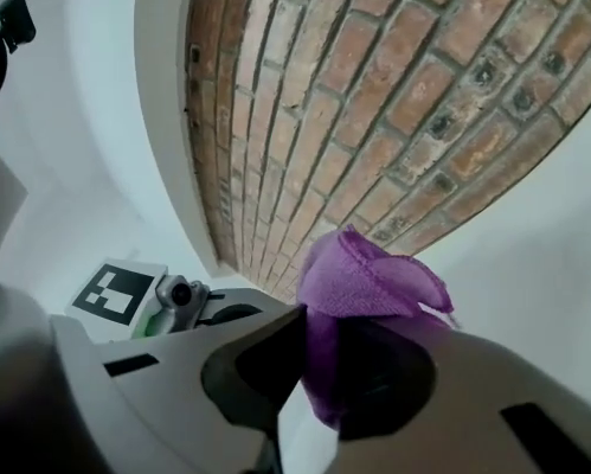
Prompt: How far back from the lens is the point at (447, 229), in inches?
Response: 10.6in

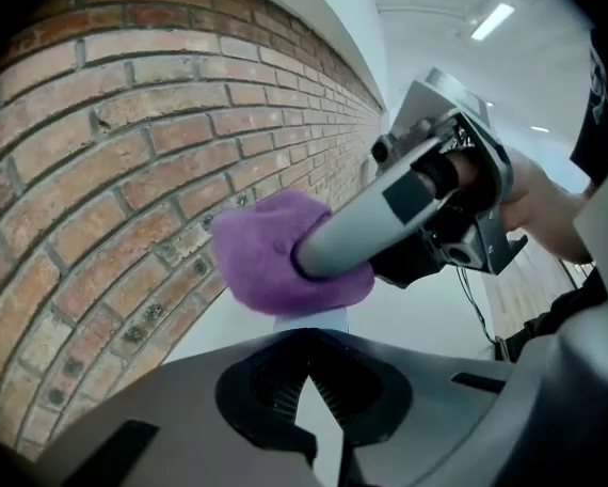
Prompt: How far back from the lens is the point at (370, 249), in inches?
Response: 3.7in

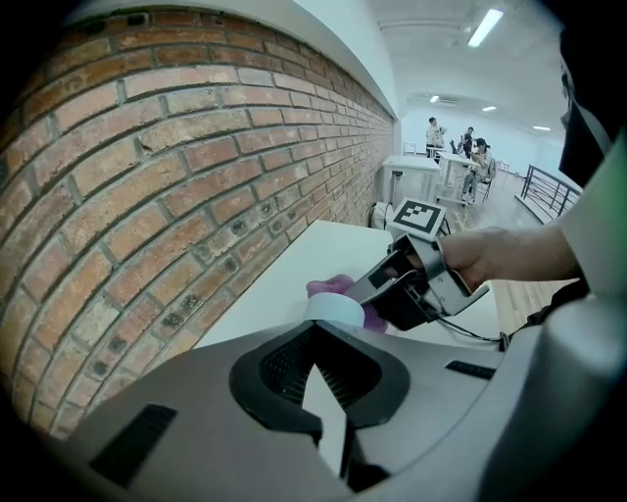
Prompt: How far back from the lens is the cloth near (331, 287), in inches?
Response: 8.6in

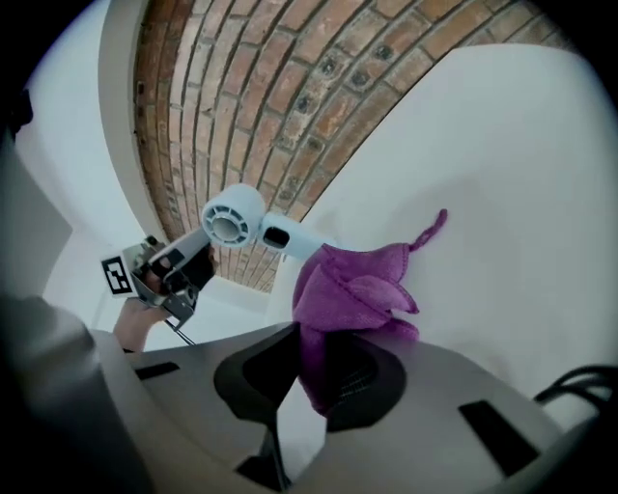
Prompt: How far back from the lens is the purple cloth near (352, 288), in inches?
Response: 3.5in

